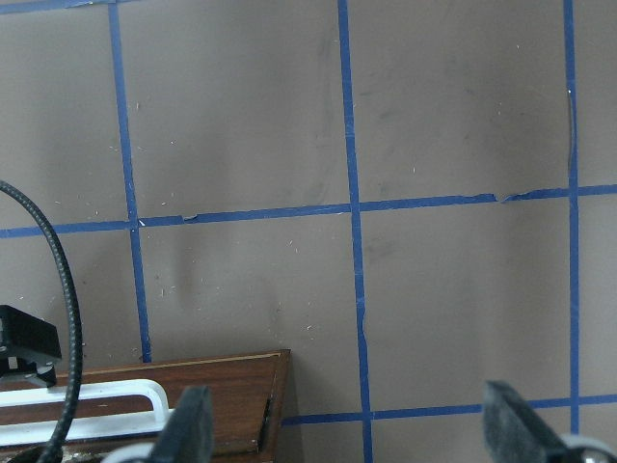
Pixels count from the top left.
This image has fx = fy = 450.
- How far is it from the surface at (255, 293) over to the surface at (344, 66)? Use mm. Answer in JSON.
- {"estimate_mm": 265}
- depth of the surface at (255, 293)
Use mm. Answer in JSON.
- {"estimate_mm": 499}
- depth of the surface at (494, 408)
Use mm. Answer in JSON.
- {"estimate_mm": 136}
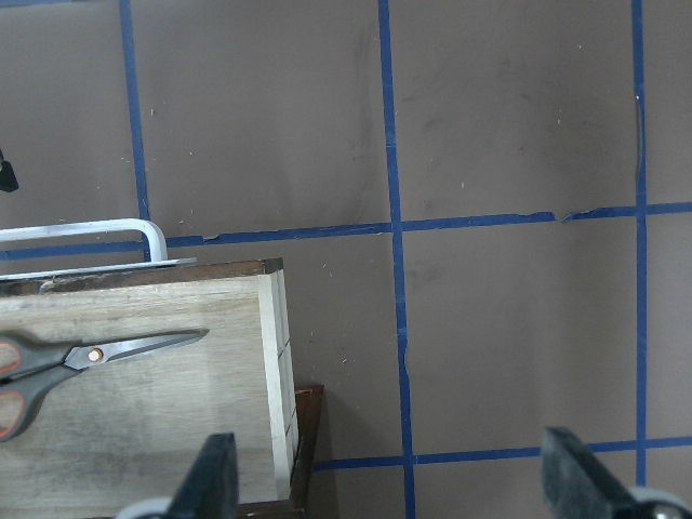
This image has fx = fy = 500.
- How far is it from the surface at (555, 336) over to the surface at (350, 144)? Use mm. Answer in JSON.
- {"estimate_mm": 277}
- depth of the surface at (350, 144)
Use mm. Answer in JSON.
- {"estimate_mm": 480}
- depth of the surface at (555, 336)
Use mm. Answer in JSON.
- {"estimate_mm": 499}
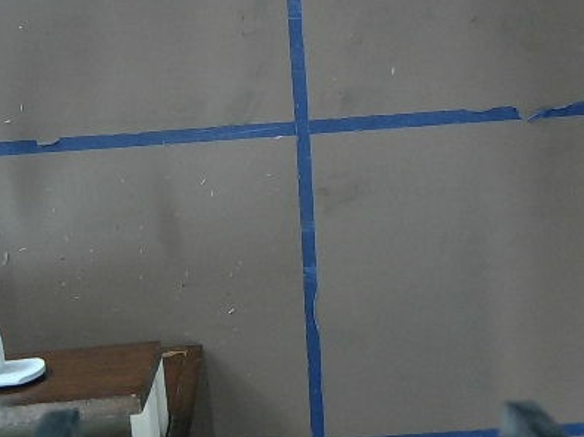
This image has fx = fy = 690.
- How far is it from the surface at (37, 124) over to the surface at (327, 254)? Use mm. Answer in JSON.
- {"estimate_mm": 228}
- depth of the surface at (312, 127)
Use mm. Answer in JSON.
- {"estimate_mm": 489}
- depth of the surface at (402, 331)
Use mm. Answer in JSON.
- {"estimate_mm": 518}
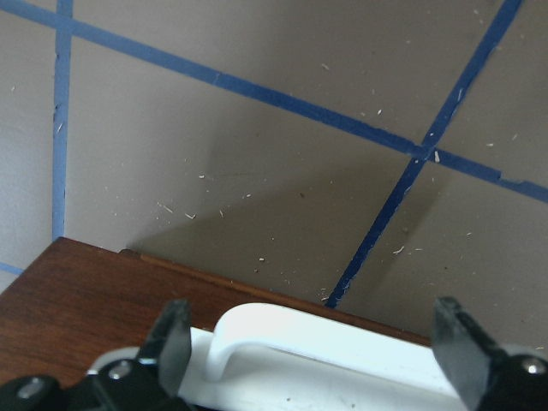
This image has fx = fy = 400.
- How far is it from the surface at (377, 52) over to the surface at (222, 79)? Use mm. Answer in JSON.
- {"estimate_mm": 94}
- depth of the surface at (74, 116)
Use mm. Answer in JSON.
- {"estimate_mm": 274}
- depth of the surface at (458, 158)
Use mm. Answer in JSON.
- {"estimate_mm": 260}
